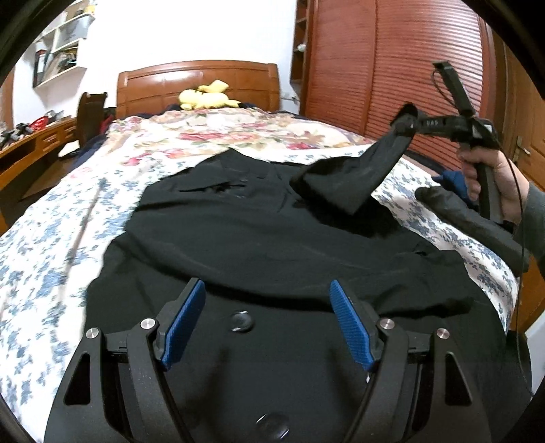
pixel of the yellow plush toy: (204, 97)
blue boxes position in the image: No blue boxes in this image.
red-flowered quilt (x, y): (217, 133)
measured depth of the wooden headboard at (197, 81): 1265 mm.
